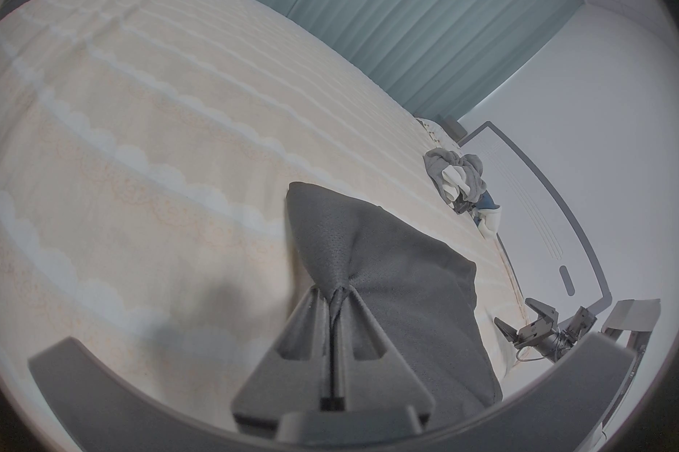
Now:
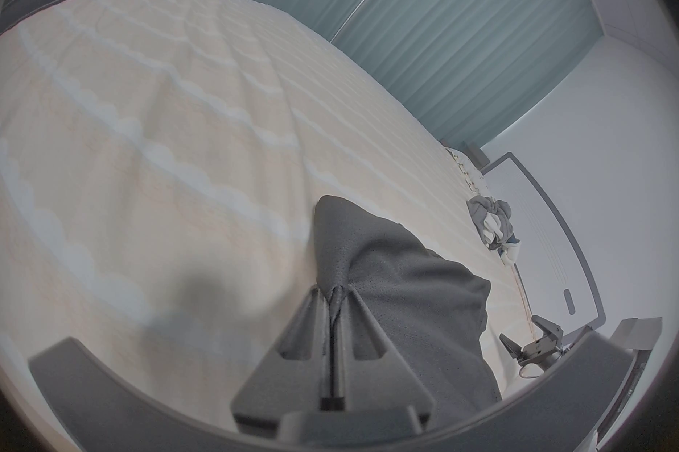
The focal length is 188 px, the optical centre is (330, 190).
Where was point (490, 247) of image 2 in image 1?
[456, 207]
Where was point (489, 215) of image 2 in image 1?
[450, 167]
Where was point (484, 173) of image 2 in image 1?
[461, 144]
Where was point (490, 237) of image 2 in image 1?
[453, 193]
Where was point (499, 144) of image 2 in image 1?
[477, 114]
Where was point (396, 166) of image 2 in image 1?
[256, 69]
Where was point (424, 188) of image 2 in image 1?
[312, 101]
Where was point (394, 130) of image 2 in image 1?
[302, 62]
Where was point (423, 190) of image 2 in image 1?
[307, 101]
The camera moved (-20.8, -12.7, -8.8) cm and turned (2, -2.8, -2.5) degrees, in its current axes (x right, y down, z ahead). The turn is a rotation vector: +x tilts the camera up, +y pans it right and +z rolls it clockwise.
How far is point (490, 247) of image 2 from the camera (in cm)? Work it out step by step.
In image 1: (456, 207)
Lens distortion: too large to triangulate
Estimated depth ≈ 54.7 cm
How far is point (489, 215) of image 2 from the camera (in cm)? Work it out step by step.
In image 1: (450, 167)
Lens distortion: too large to triangulate
Estimated depth ≈ 55.0 cm
